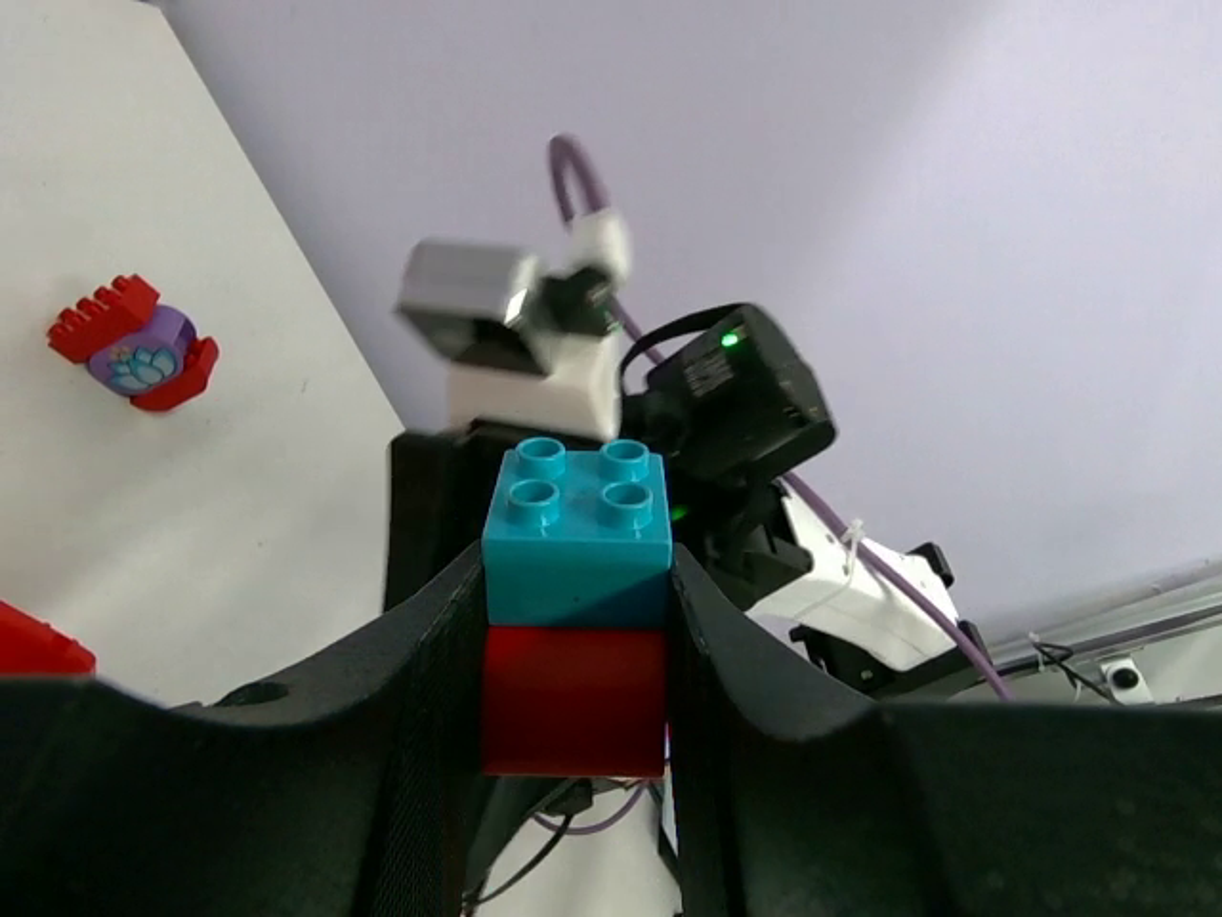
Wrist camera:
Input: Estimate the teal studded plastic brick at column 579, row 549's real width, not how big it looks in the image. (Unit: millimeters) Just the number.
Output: 30
